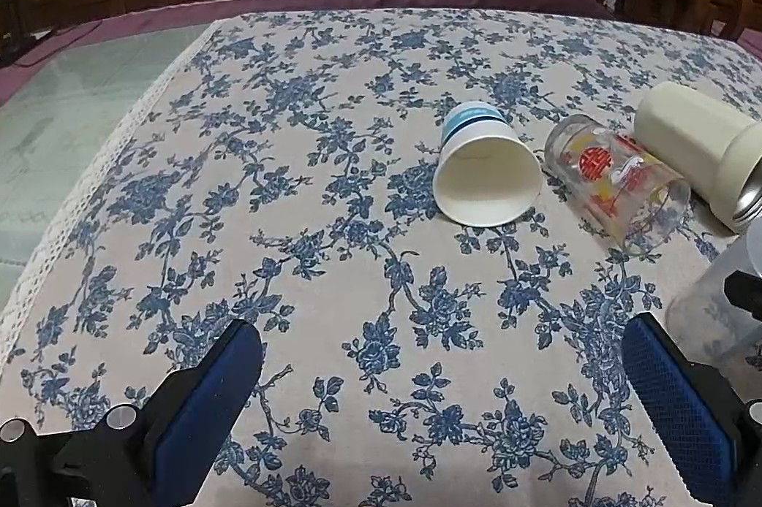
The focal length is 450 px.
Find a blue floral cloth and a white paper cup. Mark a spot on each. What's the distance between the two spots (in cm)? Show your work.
Blue floral cloth: at (445, 464), depth ≈ 18.5 cm
White paper cup: at (486, 180), depth ≈ 29.8 cm
Gap in the image plane ≈ 13.9 cm
Depth gap = 29.8 - 18.5 = 11.3 cm
Straight-line distance = sqrt(gap in the image plane^2 + depth gap^2) = sqrt(13.9^2 + 11.3^2) = 17.9 cm
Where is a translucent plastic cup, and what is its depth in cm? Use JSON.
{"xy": [636, 196], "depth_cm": 26.5}
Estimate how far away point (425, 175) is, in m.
0.352
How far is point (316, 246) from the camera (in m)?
0.289
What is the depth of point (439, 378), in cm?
22.2
